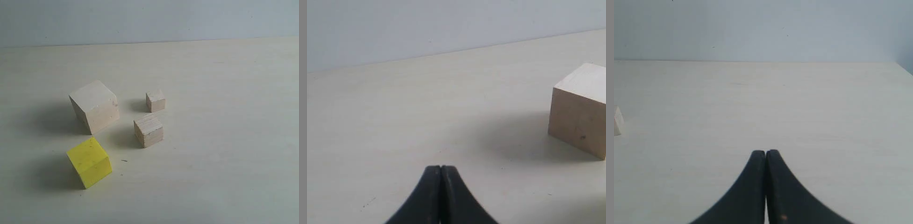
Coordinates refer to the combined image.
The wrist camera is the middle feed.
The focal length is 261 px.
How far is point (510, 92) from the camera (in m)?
0.47
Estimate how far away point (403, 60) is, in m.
0.65
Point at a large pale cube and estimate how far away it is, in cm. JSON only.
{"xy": [585, 109], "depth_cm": 31.3}
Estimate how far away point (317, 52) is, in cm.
64.7
